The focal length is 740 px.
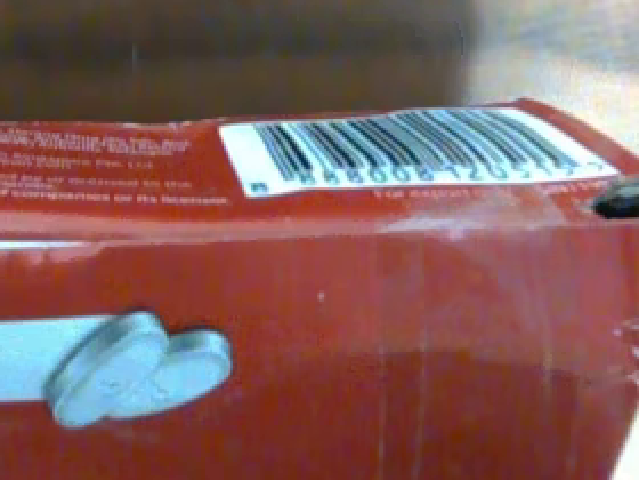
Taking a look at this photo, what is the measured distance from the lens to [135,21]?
8.0 cm

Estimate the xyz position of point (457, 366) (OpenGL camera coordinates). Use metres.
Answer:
(0.010, -0.009, -0.057)

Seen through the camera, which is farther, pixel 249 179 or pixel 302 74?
pixel 302 74

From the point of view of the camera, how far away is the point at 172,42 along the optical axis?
0.082 meters

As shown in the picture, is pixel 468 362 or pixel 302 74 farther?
pixel 302 74

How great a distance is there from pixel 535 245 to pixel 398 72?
0.040 m

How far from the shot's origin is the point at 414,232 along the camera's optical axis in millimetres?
54

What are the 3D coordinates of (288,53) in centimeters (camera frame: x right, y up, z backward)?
(-0.4, 2.2, -8.6)

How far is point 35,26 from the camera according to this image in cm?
7.8

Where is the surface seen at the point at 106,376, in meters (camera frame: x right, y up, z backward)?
(-0.015, -0.009, -0.051)

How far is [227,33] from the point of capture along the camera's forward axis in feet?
0.272

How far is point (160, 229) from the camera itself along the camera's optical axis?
0.051 metres

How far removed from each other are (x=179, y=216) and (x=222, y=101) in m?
0.037

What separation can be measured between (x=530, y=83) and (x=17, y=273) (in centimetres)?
6.9

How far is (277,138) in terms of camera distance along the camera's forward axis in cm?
6.7

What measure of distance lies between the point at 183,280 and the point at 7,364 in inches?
0.53

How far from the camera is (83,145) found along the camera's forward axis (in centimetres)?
6.4

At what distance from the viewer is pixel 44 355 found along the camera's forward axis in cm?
4.9

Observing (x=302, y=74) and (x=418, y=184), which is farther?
(x=302, y=74)

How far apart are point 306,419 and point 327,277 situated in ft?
0.036
